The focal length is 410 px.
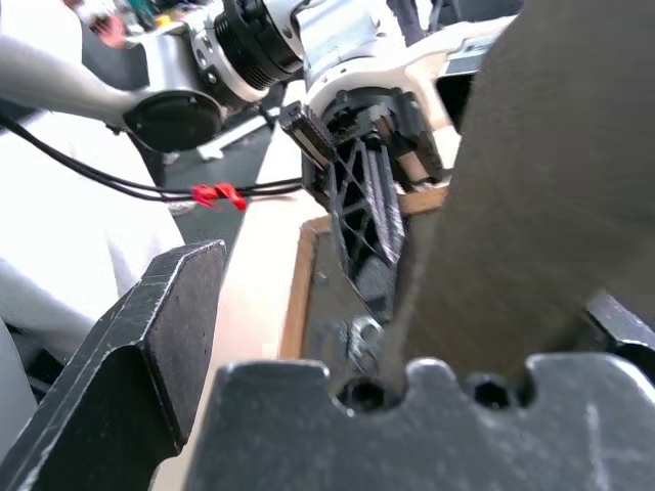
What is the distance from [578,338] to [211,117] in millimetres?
283

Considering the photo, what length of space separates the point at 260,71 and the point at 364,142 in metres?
0.152

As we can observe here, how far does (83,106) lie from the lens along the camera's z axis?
26.0 cm

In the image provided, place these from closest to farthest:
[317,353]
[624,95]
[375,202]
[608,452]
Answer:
[608,452] < [624,95] < [375,202] < [317,353]

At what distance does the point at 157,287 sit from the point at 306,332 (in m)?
0.200

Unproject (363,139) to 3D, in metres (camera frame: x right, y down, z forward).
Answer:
(0.016, -0.042, 0.159)

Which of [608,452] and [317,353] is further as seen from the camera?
[317,353]

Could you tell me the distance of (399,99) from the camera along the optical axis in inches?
6.60

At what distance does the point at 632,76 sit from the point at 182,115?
0.276m

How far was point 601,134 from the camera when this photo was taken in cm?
7.0

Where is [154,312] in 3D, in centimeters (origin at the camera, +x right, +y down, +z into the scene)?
(-2.7, 1.1, 6.4)

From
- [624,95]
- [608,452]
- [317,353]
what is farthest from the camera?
[317,353]

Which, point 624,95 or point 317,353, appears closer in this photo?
point 624,95

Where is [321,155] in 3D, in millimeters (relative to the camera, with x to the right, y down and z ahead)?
(0, -37, 168)

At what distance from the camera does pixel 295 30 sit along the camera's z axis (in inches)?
9.65

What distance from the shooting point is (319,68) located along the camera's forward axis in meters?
0.192

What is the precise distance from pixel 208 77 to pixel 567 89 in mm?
257

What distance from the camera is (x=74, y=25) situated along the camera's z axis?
9.61 inches

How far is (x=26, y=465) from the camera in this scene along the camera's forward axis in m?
0.048

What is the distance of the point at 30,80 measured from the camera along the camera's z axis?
0.773 ft

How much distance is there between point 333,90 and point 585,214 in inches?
5.03

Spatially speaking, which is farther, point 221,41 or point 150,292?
point 221,41

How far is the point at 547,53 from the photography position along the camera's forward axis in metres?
0.075
